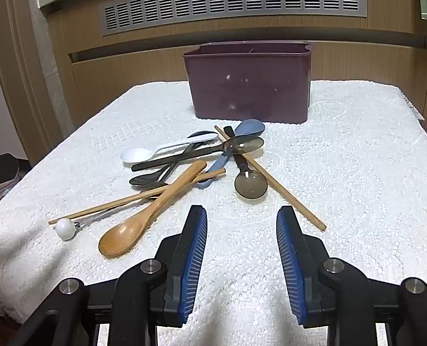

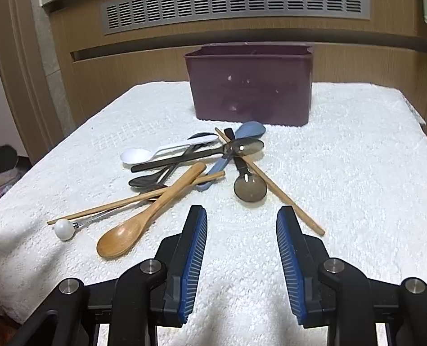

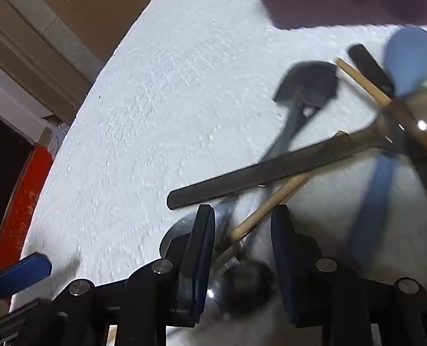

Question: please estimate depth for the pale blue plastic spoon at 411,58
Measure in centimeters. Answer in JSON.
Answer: {"estimate_cm": 10.4}

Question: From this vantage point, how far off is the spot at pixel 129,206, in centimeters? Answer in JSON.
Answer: {"estimate_cm": 18.0}

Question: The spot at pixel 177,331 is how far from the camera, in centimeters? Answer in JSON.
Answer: {"estimate_cm": 12.6}

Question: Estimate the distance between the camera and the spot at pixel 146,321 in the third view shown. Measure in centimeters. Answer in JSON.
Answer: {"estimate_cm": 6.1}

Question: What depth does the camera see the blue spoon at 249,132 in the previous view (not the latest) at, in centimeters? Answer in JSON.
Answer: {"estimate_cm": 35.5}

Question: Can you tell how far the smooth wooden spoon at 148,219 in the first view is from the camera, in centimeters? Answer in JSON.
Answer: {"estimate_cm": 25.2}

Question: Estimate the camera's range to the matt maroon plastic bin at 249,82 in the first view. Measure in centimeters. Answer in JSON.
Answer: {"estimate_cm": 36.6}

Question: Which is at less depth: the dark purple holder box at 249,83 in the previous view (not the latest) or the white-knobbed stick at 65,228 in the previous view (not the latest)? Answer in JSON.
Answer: {"estimate": "white-knobbed stick"}

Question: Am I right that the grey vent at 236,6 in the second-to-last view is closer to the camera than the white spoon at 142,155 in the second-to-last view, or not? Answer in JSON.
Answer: {"estimate": false}

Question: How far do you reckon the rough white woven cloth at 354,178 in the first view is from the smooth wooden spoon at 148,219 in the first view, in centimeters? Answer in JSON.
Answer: {"estimate_cm": 21.5}

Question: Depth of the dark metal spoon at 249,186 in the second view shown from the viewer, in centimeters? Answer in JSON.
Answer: {"estimate_cm": 27.4}

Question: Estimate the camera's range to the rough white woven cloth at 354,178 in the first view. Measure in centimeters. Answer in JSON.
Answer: {"estimate_cm": 26.7}

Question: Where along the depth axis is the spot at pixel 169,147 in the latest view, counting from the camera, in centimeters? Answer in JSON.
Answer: {"estimate_cm": 18.4}

